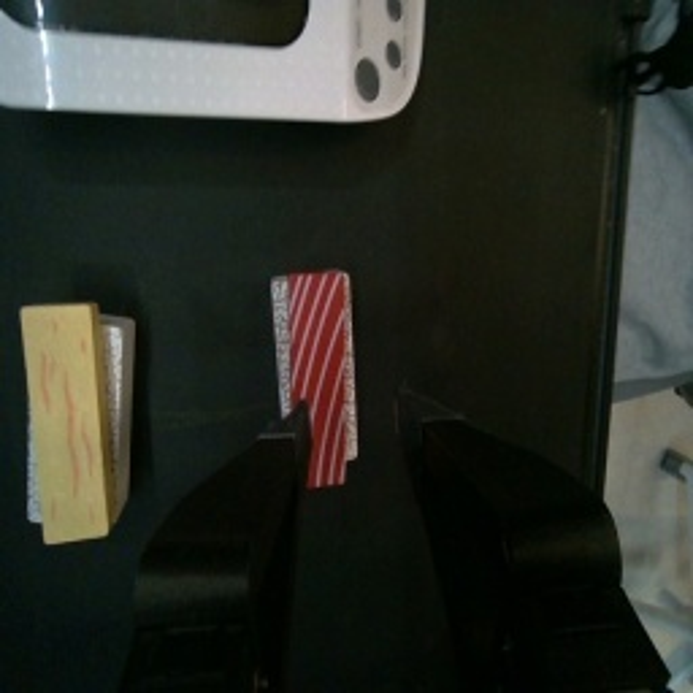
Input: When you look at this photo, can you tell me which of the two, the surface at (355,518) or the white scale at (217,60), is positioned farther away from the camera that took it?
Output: the surface at (355,518)
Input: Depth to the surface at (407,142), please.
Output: 22.2 centimeters
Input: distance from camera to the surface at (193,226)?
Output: 20.4 centimeters
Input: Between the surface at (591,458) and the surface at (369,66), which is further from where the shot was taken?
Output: the surface at (591,458)
